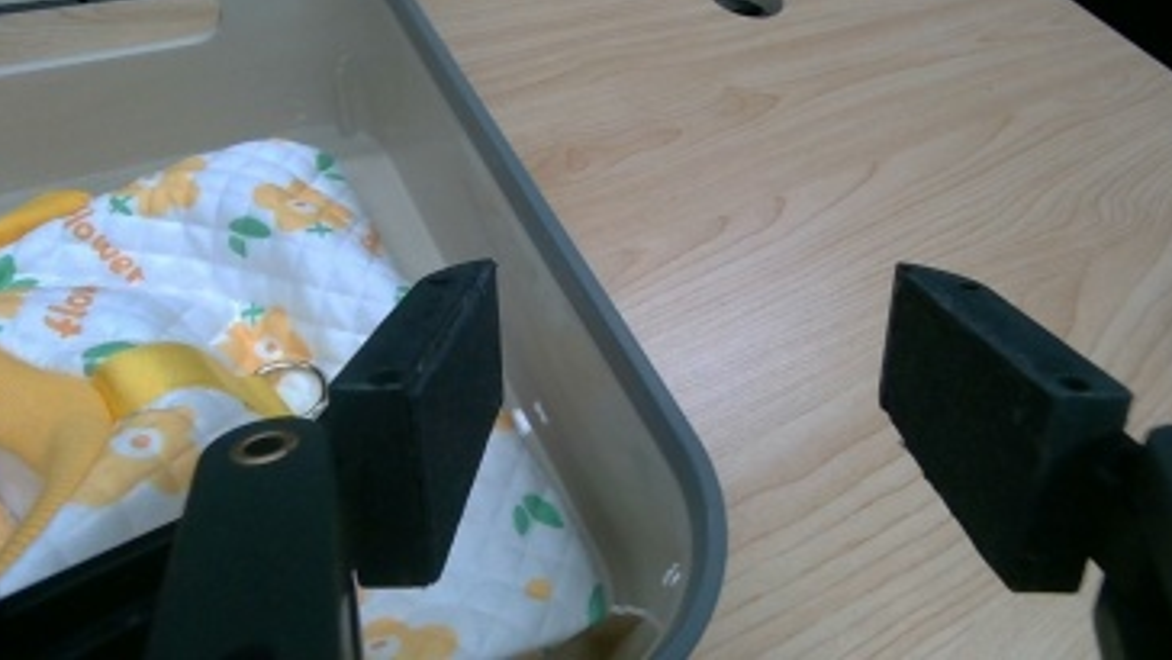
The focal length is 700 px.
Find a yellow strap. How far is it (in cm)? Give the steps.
Location: (156, 368)
Edges: (94, 379), (265, 379)
Size in pixels = 265 - 94 = 171 px
True size ≈ 4.5 cm
Depth = focal length × true size / size in pixels = 700 × 4.5 / 171 = 18.4 cm
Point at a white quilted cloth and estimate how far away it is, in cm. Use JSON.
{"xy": [223, 259], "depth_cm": 22.0}
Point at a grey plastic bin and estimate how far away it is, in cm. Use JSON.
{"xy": [317, 66], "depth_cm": 27.9}
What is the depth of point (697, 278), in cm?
29.5
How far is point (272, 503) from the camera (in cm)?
5.9
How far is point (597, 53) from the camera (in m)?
0.375
